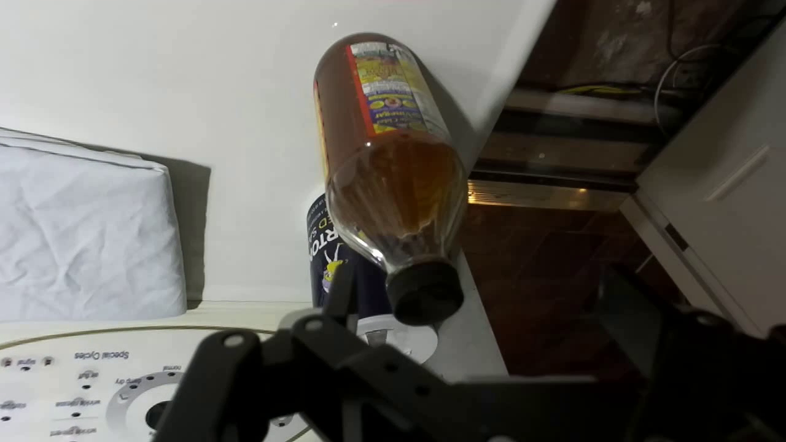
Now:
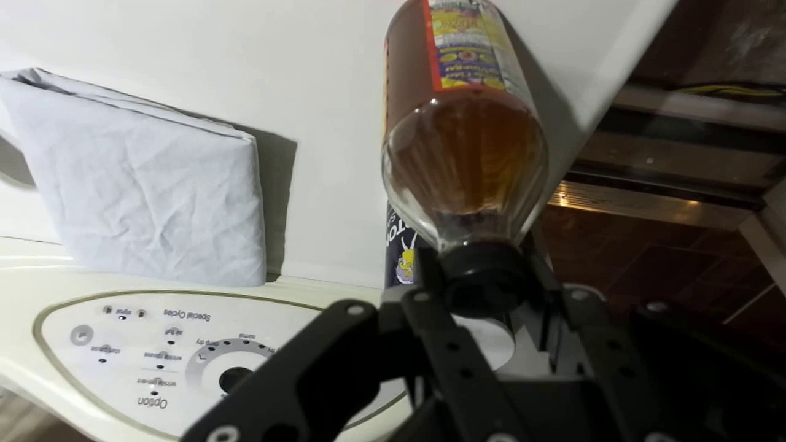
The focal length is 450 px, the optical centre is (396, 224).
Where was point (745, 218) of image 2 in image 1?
[623, 200]
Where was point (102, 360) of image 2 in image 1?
[5, 418]
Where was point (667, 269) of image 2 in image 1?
[565, 251]
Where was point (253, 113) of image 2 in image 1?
[162, 142]
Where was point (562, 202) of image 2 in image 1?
[470, 200]
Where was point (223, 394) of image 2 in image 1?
[152, 432]
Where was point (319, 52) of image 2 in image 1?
[227, 80]
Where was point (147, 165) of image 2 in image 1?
[46, 203]
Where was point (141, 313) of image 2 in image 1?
[48, 360]
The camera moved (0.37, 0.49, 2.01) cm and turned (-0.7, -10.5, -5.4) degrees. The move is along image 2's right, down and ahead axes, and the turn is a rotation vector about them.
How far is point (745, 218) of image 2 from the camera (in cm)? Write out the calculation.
Match in image 1: (623, 200)
Lens distortion: small
Corrected for the turn = (623, 200) rotated by (0.7, 10.5, 5.4) degrees = (740, 220)
Parallax in x = 740 − 745 = -5 px, too small to triangulate
Estimated depth ≈ 148.1 cm
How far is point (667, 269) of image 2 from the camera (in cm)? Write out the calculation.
Match in image 1: (565, 251)
Lens distortion: small
Corrected for the turn = (565, 251) rotated by (0.7, 10.5, 5.4) degrees = (663, 269)
Parallax in x = 663 − 667 = -4 px, too small to triangulate
Estimated depth ≈ 169.6 cm
